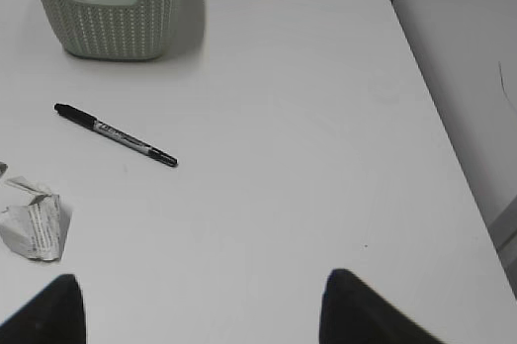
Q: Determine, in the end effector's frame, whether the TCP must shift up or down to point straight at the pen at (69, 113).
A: Go down.
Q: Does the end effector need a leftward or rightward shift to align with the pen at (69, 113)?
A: Easy: left.
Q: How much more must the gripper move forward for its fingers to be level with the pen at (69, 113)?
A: That'd be 37.5 centimetres.
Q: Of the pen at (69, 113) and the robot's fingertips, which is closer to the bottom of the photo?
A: The robot's fingertips are nearer the bottom of the photo than the pen at (69, 113).
